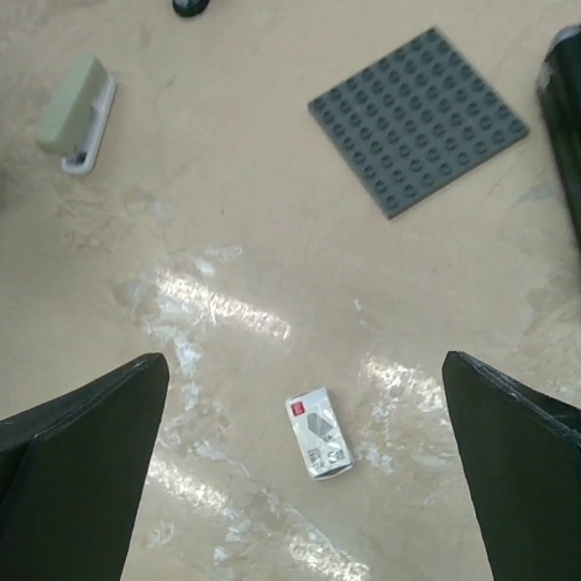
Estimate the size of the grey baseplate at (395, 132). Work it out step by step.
Physical span: about 12.6 cm
Edge pixels: (348, 162), (482, 79)
Apparent span = sqrt((482 - 348)^2 + (162 - 79)^2) = 158 px
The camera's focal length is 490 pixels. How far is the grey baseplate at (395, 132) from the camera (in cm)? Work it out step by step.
Distance from the camera = focal length * physical span / apparent span = 490 * 12.6 / 158 = 39.1 cm
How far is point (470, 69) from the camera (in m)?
0.389
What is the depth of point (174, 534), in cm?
34.5
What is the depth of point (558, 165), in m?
0.362
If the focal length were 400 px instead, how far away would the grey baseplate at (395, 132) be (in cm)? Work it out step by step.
Distance from the camera = focal length * physical span / apparent span = 400 * 12.6 / 158 = 31.9 cm
